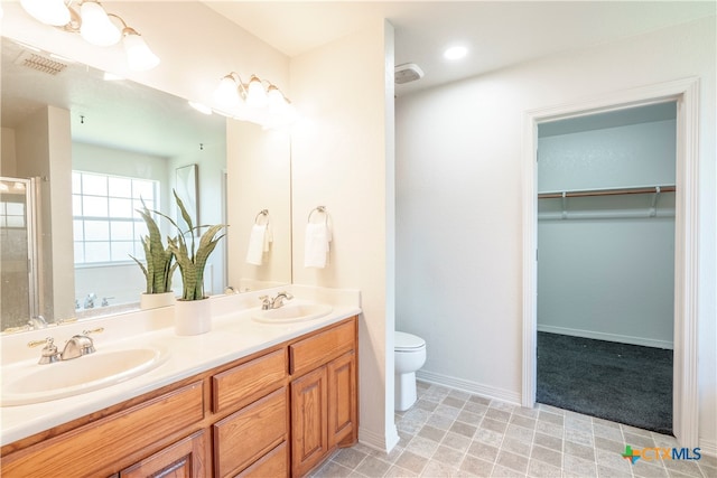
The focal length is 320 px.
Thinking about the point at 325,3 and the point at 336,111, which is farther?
the point at 336,111

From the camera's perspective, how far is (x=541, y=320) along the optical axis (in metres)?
3.87

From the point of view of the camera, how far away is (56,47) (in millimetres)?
1217

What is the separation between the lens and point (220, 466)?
1.14 m

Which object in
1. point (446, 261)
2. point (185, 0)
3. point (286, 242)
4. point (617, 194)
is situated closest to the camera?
point (185, 0)

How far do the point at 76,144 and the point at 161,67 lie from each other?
0.52 meters

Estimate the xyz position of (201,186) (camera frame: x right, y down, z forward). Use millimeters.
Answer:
(-863, -289, 1750)

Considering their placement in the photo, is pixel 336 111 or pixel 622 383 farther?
pixel 622 383

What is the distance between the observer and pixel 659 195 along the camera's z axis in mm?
3229

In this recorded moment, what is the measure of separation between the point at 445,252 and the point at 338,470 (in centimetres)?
160

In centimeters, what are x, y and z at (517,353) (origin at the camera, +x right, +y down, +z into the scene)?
(112, 81, 225)

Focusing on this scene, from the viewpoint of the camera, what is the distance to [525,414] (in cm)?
212

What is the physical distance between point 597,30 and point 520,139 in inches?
27.1

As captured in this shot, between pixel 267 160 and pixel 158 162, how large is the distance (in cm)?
66

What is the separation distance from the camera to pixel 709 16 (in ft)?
5.65

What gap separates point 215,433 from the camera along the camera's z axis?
1.13m

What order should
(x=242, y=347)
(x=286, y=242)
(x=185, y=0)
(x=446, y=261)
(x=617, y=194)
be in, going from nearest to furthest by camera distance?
(x=242, y=347)
(x=185, y=0)
(x=286, y=242)
(x=446, y=261)
(x=617, y=194)

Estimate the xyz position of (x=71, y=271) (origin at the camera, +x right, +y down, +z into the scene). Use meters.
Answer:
(-1.15, 0.13, 1.27)

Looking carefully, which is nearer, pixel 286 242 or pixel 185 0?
pixel 185 0

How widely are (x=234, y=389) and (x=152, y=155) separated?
116 cm

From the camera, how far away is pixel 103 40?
1.24m

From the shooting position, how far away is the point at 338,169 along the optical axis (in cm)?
194

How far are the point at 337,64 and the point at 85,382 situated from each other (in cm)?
195
